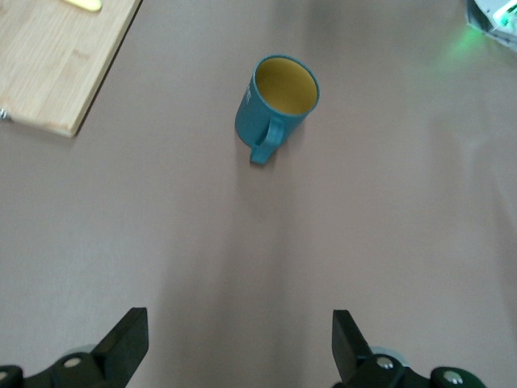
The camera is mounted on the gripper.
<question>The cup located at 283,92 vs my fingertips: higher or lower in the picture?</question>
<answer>Higher</answer>
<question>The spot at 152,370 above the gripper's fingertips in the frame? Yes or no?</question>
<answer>No</answer>
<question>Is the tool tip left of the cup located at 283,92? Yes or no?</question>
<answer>Yes</answer>
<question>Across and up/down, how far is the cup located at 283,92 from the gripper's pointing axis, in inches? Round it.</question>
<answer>Right 1 inch, up 7 inches</answer>
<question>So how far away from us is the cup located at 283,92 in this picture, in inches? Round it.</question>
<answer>~16 inches</answer>
